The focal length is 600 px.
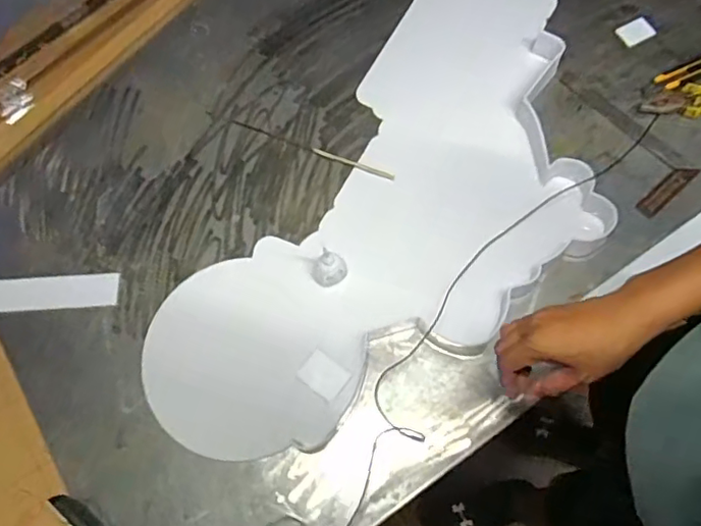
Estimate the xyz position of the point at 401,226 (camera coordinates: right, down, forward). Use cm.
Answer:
(7.8, -5.5, 90.9)

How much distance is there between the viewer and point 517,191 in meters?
0.904

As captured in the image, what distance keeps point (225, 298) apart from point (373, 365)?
226mm

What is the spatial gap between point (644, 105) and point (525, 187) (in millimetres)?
245

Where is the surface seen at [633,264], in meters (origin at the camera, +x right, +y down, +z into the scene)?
(0.407, 0.002, 0.866)

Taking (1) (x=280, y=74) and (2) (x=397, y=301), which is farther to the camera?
(1) (x=280, y=74)

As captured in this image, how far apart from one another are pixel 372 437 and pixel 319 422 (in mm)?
73

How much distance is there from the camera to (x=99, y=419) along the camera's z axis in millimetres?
826

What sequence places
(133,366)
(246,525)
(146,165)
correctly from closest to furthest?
1. (246,525)
2. (133,366)
3. (146,165)

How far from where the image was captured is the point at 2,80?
0.994 meters

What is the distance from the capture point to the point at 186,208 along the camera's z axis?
939mm

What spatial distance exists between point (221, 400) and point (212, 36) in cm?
63.9

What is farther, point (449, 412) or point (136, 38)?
point (136, 38)

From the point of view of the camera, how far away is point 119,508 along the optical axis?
765 mm

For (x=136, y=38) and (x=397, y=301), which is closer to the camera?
(x=397, y=301)

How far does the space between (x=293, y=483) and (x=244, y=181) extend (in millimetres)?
456

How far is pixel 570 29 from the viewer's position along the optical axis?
1.015 m

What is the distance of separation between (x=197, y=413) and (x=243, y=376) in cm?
7.7

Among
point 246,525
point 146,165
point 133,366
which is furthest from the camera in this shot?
point 146,165

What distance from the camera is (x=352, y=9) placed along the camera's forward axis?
41.63 inches

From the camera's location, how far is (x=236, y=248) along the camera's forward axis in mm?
914

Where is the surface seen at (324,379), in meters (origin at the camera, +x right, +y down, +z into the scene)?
(-0.036, 0.159, 0.815)

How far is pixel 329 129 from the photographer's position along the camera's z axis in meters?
0.970
